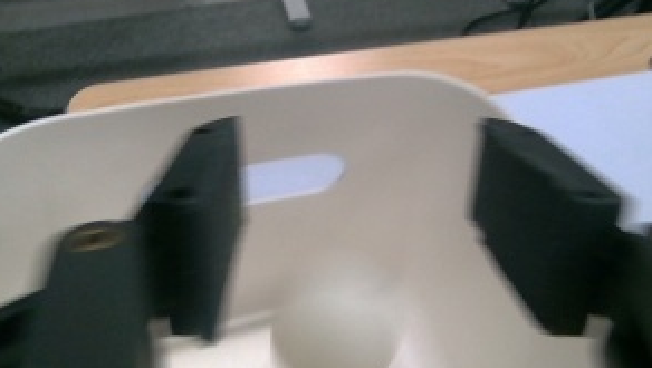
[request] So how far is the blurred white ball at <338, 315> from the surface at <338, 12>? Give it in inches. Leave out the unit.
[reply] 60.0
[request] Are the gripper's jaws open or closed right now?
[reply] They are open.
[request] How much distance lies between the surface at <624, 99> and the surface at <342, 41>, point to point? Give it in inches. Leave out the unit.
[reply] 47.6
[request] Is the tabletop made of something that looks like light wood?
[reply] Yes, the tabletop has a light wood look.
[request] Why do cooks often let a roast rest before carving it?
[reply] Resting helps the meat hold on to its juices when it is cut.
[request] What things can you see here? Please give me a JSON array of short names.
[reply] ["black gripper jaws", "cream-coloured bin", "pale rounded object", "wooden tabletop", "white sheet", "dark grey floor", "black cables"]
